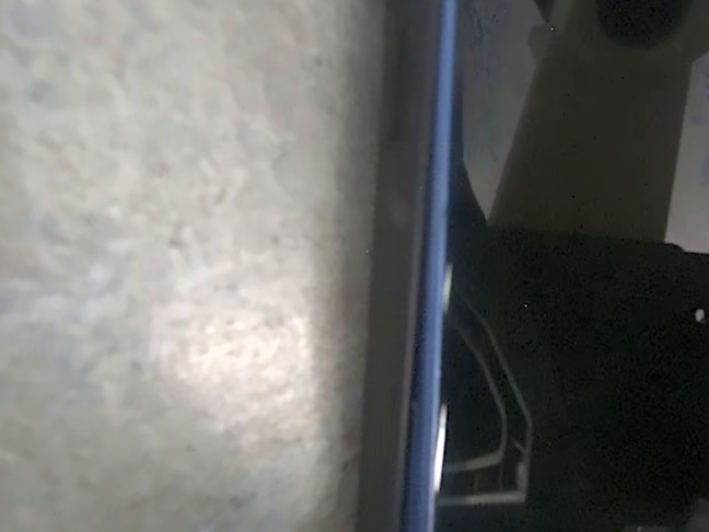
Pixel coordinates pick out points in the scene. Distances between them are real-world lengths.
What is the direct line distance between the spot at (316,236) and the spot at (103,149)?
24 mm
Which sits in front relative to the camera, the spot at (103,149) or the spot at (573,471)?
the spot at (103,149)
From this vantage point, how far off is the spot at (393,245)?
86 mm
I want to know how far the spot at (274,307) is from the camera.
84 mm
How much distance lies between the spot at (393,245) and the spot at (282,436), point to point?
26 mm
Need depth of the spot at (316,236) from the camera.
84 mm
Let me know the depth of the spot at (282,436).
90 mm
